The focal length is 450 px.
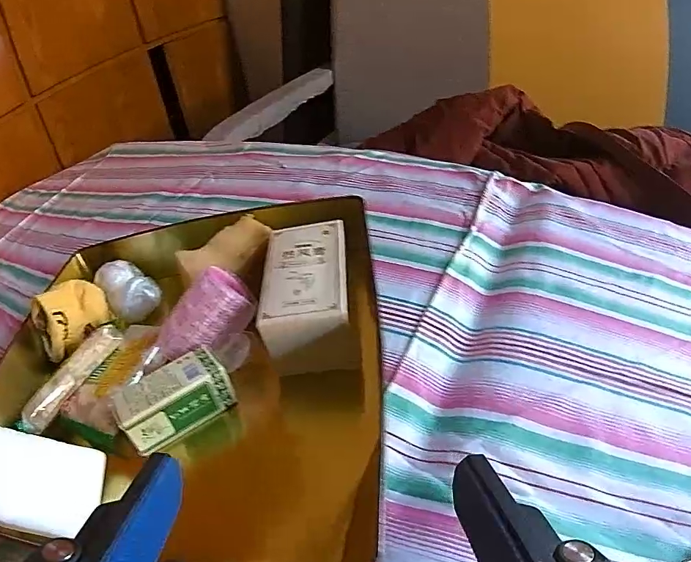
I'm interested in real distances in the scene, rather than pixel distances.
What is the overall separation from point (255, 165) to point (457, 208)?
27.9cm

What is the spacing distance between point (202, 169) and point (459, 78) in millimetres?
607

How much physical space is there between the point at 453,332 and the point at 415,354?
1.49 inches

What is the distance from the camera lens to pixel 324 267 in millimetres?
285

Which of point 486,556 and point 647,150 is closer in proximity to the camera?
point 486,556

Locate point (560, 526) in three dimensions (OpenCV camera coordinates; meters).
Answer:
(0.112, 0.119, 0.185)

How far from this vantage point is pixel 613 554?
167 millimetres

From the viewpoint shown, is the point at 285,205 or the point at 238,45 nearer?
the point at 285,205

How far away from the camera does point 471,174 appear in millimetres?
471

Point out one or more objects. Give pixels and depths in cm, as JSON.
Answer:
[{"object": "gold metal tray", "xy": [318, 484], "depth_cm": 22.5}]

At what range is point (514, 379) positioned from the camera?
10.33 inches

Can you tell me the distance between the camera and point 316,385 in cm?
27.9

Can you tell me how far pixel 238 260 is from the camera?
0.320 meters

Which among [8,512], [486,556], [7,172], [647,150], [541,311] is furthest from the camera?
[7,172]

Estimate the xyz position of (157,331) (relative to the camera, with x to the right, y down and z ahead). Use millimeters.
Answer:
(-137, 35, 310)

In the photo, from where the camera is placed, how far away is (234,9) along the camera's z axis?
130.2 centimetres

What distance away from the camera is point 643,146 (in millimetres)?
469

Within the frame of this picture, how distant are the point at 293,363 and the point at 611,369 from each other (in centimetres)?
21.1
